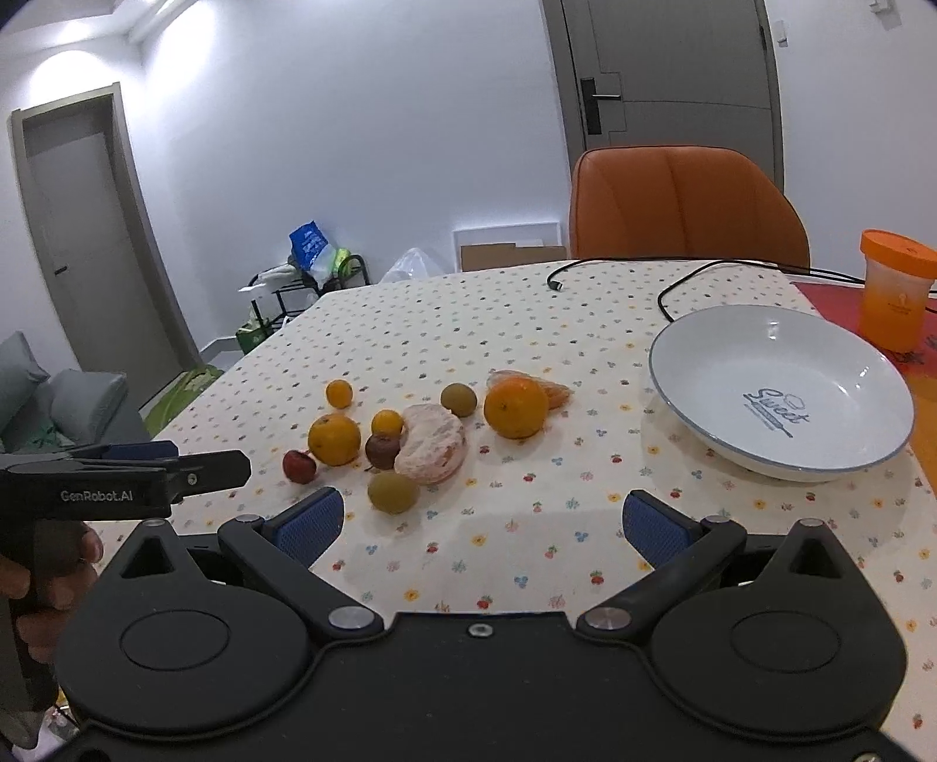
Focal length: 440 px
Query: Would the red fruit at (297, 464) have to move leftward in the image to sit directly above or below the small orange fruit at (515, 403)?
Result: no
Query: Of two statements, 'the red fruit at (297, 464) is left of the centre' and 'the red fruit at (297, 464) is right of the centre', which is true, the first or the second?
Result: the first
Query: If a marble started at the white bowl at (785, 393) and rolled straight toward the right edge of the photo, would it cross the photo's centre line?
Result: no
